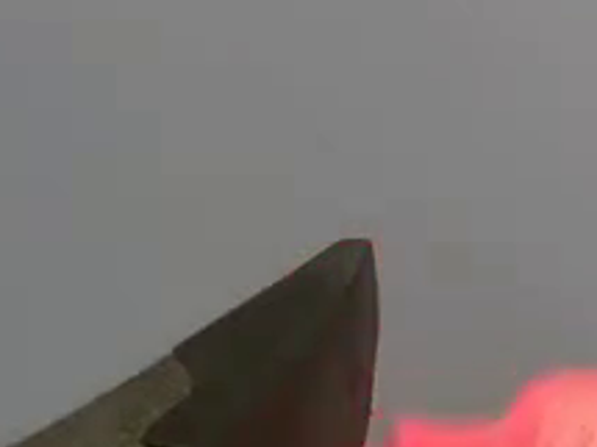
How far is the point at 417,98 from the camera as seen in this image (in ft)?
0.81

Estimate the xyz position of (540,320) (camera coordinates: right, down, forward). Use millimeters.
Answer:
(60, 24, 219)

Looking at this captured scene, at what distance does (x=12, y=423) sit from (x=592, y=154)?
161 mm

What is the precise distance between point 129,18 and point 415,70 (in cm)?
7.7

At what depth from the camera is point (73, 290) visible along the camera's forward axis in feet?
0.65

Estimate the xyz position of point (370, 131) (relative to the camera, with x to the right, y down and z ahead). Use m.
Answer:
(0.019, -0.024, 0.236)

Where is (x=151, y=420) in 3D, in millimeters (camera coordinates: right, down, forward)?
(-10, 14, 69)

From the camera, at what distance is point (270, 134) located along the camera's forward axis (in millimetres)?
228

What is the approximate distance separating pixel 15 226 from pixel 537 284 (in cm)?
12.1

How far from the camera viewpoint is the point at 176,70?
0.23 meters

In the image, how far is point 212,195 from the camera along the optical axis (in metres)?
0.22

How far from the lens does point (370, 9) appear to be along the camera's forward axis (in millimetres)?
256

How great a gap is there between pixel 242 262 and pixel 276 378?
0.14 metres

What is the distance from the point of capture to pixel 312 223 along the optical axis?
22.0cm

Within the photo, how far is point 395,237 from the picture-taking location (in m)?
0.22

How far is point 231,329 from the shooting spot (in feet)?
0.28
